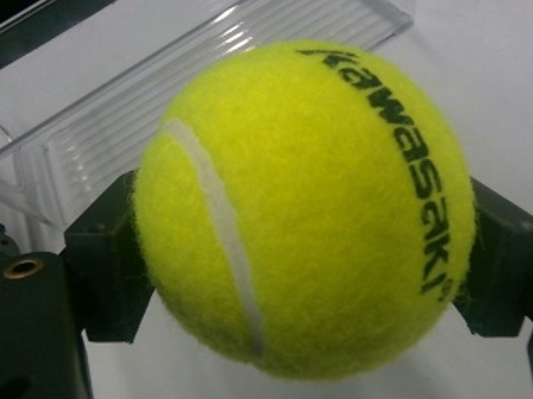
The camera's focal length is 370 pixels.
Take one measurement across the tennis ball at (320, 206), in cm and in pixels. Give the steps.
Real size ≈ 5.0 cm
Edge pixels: (144, 258), (464, 164)
Size in the image = √((464 - 144)² + (258 - 164)²) = 334 px
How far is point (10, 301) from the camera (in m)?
0.061
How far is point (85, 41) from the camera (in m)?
0.311
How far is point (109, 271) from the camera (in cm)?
7.1
